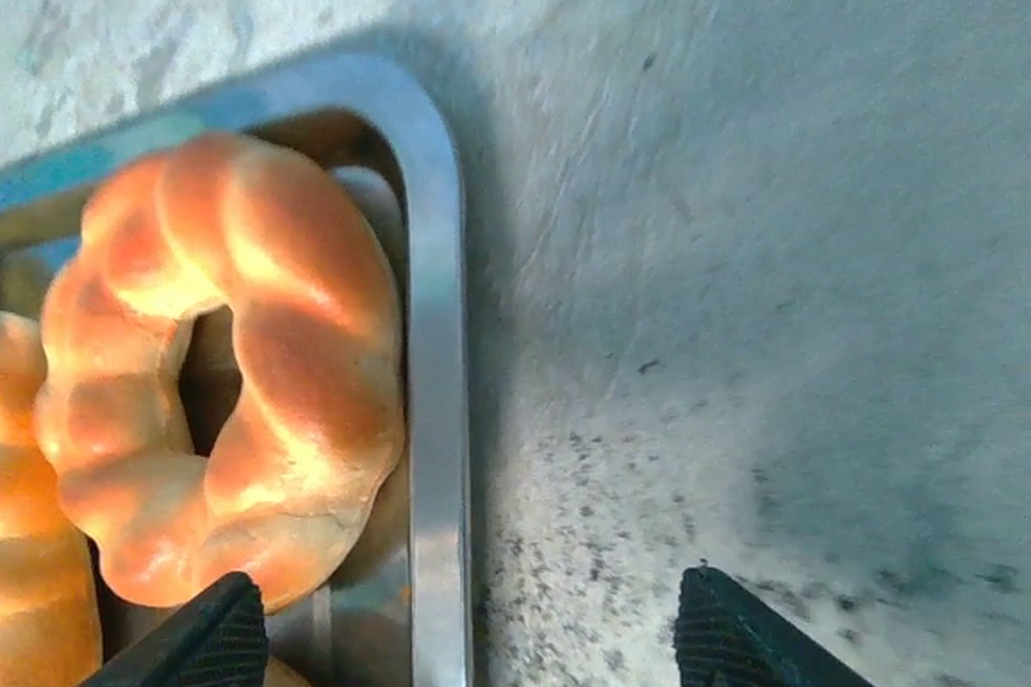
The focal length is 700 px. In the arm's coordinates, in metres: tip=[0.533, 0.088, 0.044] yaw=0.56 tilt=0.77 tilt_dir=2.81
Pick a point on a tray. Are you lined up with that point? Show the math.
Tray: at (434, 302)
Where the gripper would land if lowered vertically: (568, 567)
Offset right in the picture ≈ -0.021 m
Offset up in the picture ≈ 0.047 m
Picture right, in the arm's axes = (cos(yaw), sin(yaw)) = (cos(0.56), sin(0.56)) = (0.847, 0.531)
Picture up, in the arm's axes = (-sin(yaw), cos(yaw)) = (-0.531, 0.847)
Move = offset right × picture right + offset up × picture up = -0.021 × (0.847, 0.531) + 0.047 × (-0.531, 0.847) = (-0.043, 0.029) m
Target = tip + move = (0.533, 0.088) + (-0.043, 0.029) = (0.490, 0.117) m
Distance to move = √((-0.043)² + 0.029²) = 0.052 m
Lined up (within 0.02 m)? 0.052 ≥ 0.02, so no
